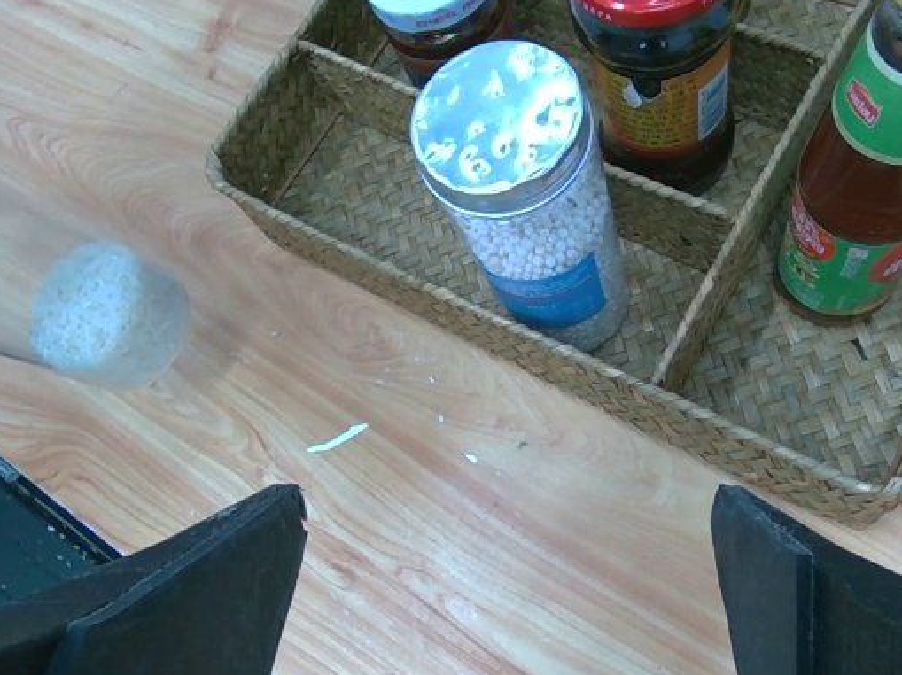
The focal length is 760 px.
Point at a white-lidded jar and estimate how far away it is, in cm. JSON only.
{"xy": [502, 119], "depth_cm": 23.6}
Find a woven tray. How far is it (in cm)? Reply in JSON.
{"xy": [810, 406], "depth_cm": 34.2}
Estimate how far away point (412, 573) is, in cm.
35.9
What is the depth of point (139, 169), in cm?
46.2
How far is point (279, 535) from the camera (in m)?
0.14
